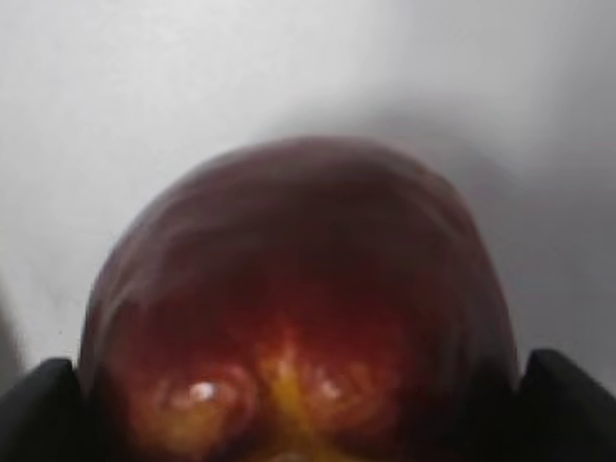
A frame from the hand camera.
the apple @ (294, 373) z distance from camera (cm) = 9.7
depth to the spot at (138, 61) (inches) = 7.3
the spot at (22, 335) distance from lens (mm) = 217
